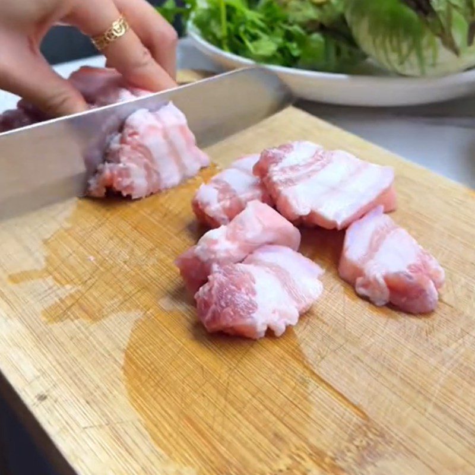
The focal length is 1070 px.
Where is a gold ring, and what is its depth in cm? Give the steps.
Pixel: (111, 34)
Endpoints: (94, 46), (126, 22)
Size in the image = √((126 − 94)² + (46 − 22)²) = 40 px
True size ≈ 1.9 cm
Depth = focal length × true size / size in the image = 1070 × 1.9 / 40 = 50.8 cm
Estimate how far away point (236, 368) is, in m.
0.41
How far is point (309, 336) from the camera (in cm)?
41.8
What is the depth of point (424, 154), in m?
0.56
